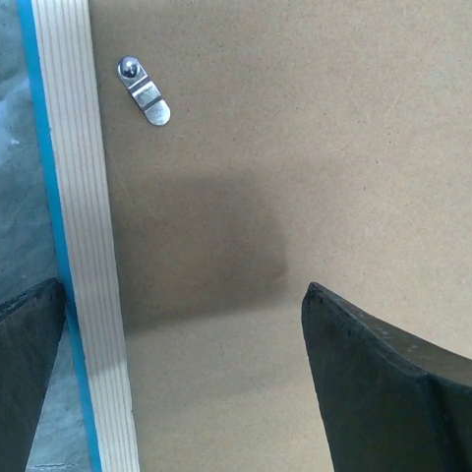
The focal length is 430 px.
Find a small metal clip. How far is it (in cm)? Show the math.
Pixel: (145, 92)
Endpoints: (122, 59), (165, 123)
Span in the image = √((165 - 122)² + (123 - 59)²) = 77 px
Real span ≈ 2.5 cm
Distance = focal length · real span / span in the image = 430 · 2.5 / 77 = 14.0 cm
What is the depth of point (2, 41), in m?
0.123
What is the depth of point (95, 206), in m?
0.147
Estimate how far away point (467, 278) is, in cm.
20.8
